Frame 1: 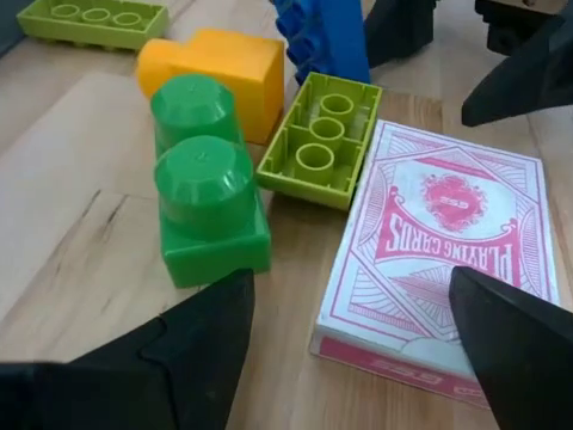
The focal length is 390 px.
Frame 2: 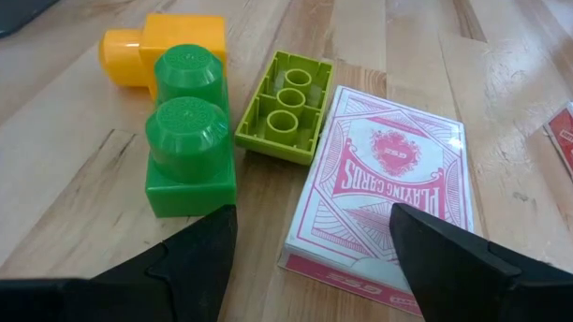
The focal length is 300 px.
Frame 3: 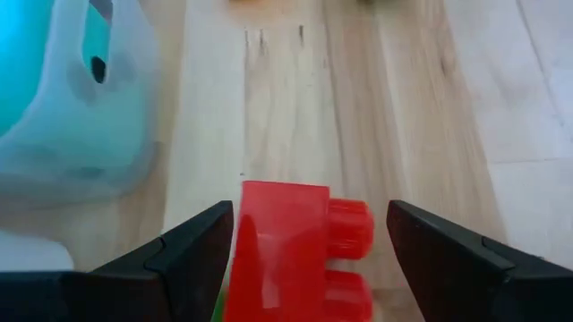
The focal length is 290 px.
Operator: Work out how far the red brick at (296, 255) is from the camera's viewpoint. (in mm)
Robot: Maybe 115 millimetres.
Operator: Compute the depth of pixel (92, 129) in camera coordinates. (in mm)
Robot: The camera is 120 millimetres from pixel (92, 129).
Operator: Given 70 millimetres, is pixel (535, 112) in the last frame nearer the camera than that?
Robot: No
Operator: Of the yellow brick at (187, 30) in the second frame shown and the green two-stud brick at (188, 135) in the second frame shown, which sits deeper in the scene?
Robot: I think the yellow brick.
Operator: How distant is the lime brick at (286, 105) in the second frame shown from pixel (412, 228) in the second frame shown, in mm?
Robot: I'd say 69 millimetres.
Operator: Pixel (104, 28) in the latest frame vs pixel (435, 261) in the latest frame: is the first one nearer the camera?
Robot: No
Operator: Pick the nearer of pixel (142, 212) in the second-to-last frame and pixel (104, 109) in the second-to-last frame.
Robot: It's pixel (142, 212) in the second-to-last frame.
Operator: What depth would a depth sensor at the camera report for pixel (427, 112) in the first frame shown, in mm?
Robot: Roughly 179 millimetres.
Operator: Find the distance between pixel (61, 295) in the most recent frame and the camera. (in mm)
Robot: Looks like 35 millimetres.
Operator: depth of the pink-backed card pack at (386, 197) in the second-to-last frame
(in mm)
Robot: 111 millimetres.
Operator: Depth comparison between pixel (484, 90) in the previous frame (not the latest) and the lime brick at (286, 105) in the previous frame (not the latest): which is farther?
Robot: Pixel (484, 90) in the previous frame (not the latest) is further.
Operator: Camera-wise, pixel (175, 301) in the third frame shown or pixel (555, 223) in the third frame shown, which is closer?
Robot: Pixel (175, 301) in the third frame shown.
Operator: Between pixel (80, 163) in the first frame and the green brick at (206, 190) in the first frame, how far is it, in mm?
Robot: Somewhere around 73 millimetres.
